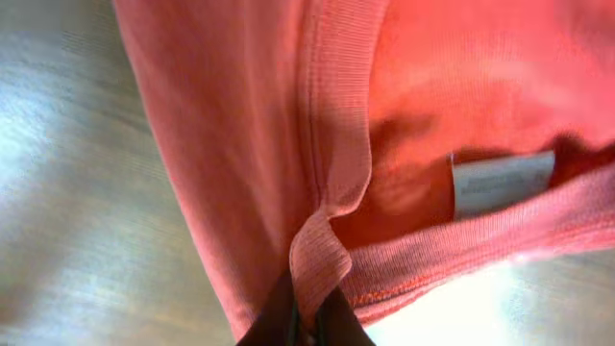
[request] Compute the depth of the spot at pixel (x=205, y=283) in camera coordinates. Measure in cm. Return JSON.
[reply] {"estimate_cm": 24.2}
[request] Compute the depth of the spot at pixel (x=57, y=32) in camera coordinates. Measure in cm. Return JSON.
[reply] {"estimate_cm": 16.0}
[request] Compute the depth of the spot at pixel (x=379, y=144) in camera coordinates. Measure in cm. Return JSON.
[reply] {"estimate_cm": 17.1}
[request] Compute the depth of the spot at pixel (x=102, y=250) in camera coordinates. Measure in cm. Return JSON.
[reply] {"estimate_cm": 23.3}
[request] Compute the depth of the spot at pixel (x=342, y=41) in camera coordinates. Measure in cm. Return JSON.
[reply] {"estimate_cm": 14.5}
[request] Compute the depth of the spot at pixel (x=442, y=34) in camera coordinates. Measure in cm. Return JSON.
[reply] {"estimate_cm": 14.4}
